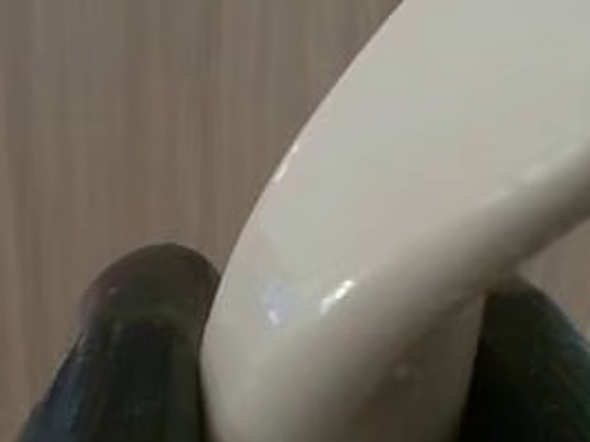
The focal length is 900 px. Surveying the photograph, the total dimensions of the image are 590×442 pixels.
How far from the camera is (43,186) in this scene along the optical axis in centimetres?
59.8

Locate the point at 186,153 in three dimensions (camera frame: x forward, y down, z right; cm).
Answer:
(58.5, -4.4, -7.1)

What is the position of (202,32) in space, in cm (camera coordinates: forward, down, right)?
(54.9, -11.4, -5.7)

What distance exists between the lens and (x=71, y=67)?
0.56 m

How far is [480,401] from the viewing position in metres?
0.07

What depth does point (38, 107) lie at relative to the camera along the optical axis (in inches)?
22.50

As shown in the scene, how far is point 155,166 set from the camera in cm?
58.9

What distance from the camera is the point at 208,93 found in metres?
0.57

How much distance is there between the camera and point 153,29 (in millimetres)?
549

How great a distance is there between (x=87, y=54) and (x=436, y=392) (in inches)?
20.76

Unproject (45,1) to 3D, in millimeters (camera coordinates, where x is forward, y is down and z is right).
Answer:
(542, -134, -152)

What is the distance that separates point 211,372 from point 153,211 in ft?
1.80

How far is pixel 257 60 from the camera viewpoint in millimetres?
557

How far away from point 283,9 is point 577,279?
26.0cm

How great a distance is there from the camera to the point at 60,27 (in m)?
0.55
